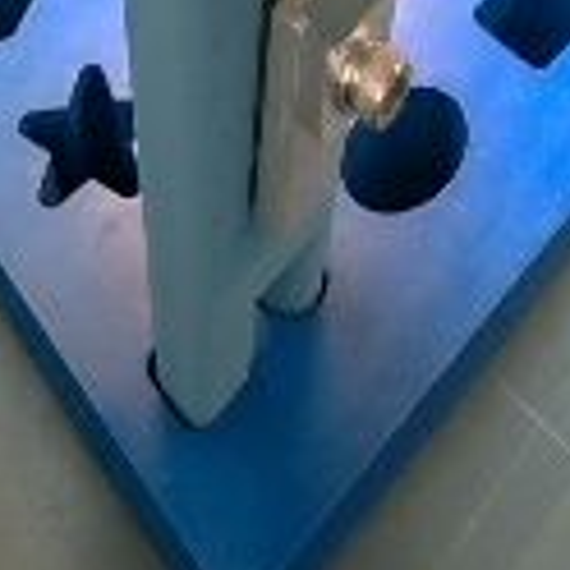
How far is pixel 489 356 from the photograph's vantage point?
240mm

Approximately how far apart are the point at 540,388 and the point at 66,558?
0.524 ft

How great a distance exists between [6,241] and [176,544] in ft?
0.274

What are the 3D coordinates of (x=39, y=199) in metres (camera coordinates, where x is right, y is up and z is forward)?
(-0.075, 0.019, 0.211)

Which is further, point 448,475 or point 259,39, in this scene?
point 448,475

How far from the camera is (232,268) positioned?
16.0 centimetres

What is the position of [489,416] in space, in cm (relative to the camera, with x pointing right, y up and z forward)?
(6.6, -3.2, 24.5)

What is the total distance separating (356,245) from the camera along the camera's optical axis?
21.0cm

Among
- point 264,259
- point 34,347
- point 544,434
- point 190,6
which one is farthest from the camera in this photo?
point 544,434

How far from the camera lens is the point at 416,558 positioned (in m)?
0.223

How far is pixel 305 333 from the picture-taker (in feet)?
0.648

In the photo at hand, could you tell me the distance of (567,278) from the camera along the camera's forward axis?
270mm

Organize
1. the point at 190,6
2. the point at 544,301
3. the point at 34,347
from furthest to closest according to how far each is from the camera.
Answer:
the point at 544,301 → the point at 34,347 → the point at 190,6

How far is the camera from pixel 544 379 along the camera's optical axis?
0.826 feet

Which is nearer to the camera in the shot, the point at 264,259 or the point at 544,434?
the point at 264,259

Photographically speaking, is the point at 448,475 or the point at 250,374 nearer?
the point at 250,374

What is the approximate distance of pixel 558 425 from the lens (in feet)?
0.804

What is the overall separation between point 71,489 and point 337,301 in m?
0.098

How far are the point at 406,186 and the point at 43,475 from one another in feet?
0.506

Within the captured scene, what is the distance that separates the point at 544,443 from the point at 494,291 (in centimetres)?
5.8

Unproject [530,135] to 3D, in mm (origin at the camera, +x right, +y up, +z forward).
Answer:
(74, 34, 230)

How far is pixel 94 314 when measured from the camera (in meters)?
0.195

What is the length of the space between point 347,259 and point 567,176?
0.070 metres
